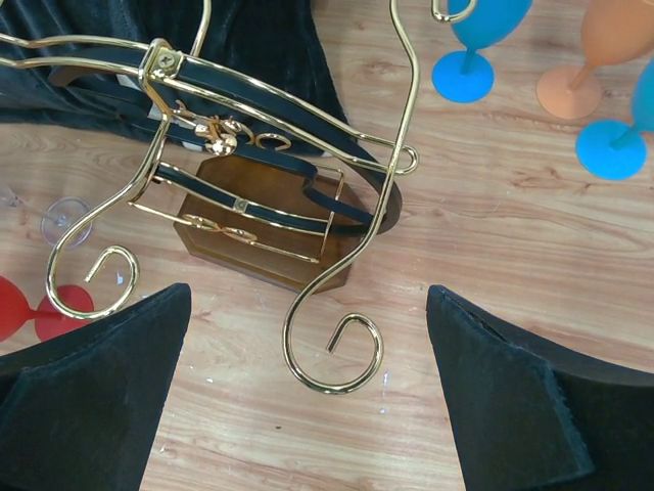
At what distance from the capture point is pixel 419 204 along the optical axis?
46.2 centimetres

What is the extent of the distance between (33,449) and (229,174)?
0.428 metres

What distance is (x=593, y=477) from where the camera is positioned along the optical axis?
0.206ft

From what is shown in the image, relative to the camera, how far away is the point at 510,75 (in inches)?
19.34

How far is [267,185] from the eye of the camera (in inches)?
18.46

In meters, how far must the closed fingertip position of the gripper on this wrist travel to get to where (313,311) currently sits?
0.300

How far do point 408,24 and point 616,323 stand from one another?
1.433 ft

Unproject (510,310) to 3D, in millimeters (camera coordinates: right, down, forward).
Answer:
(199, 72, 423)

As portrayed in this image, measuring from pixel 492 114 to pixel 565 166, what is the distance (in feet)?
0.342

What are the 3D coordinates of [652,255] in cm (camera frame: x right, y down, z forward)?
(35.3, 1.3, 42.2)

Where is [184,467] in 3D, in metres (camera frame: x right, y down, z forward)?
(-0.147, 0.237, 0.415)

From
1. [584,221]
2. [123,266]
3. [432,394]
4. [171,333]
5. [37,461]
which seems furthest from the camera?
[123,266]

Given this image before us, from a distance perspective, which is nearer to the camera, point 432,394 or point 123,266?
point 432,394

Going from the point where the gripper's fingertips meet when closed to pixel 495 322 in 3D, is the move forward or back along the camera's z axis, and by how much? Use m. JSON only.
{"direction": "back", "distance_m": 0.045}

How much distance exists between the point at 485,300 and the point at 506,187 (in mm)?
134

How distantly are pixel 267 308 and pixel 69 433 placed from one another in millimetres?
371

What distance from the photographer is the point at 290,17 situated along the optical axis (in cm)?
41.9

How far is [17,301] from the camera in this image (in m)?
0.378

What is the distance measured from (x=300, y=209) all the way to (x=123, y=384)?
1.193ft

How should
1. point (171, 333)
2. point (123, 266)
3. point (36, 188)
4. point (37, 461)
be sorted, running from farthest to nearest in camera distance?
point (36, 188), point (123, 266), point (171, 333), point (37, 461)

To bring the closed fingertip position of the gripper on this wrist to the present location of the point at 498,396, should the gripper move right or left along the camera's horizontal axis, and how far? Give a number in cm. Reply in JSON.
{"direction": "right", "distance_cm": 4.6}

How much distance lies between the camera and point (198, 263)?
47.1 cm

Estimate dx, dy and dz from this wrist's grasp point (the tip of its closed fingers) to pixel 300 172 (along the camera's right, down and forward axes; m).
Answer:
(-0.009, -0.067, 0.121)

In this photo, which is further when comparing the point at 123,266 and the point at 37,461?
the point at 123,266

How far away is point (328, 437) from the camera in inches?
16.11

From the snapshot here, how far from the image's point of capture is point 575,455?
64mm

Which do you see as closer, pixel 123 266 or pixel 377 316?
pixel 377 316
